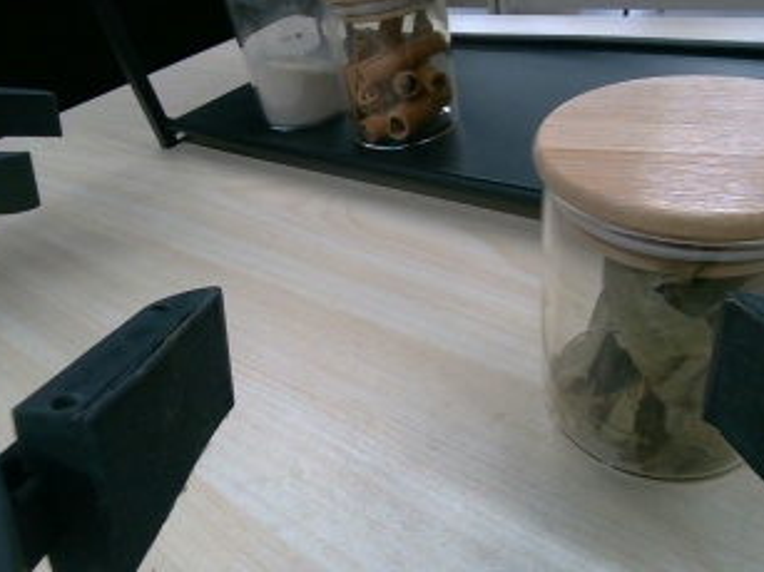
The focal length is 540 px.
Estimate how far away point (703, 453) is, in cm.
14.1
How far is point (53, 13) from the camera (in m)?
0.755
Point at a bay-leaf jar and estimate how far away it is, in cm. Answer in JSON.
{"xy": [710, 172], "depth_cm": 10.9}
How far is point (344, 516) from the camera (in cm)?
15.4
